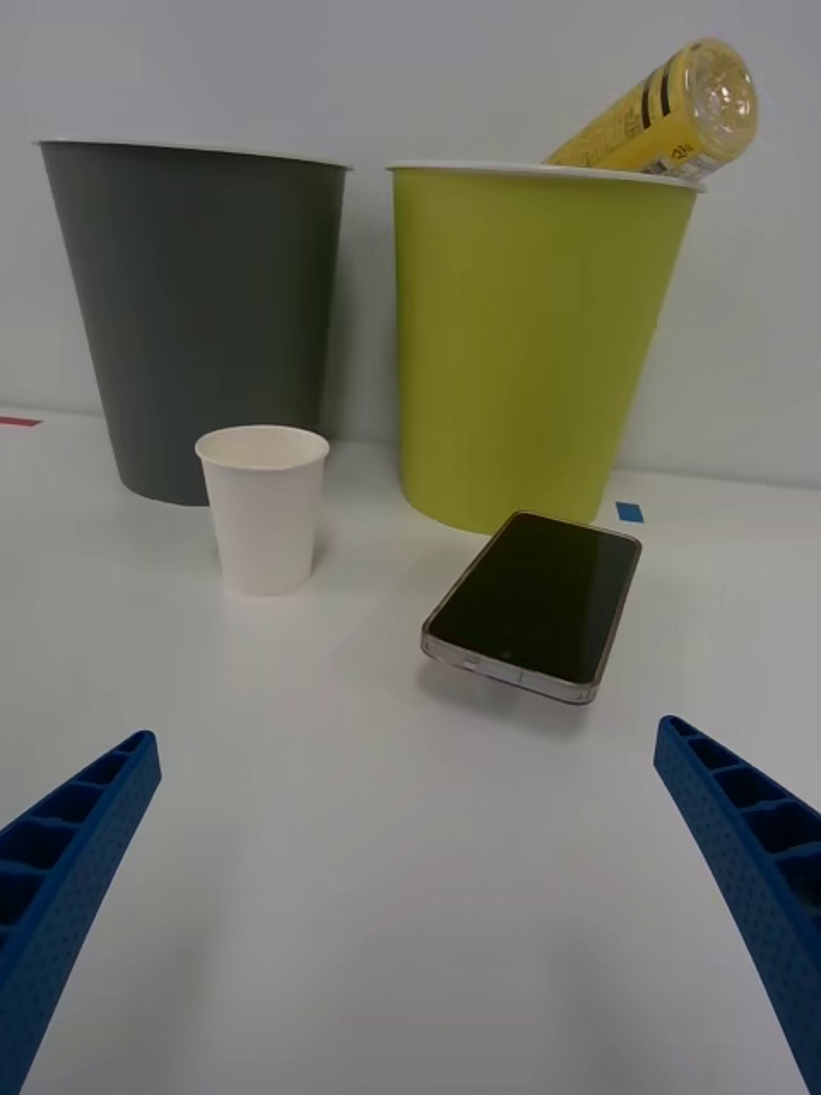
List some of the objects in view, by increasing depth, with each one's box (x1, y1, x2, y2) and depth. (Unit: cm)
1. black smartphone: [422, 512, 641, 705], 32.2 cm
2. white paper cup: [195, 424, 330, 595], 34.4 cm
3. yellow plastic bottle: [544, 39, 758, 181], 34.5 cm
4. green trash bin: [393, 163, 698, 534], 39.3 cm
5. dark gray trash bin: [41, 140, 346, 505], 40.2 cm

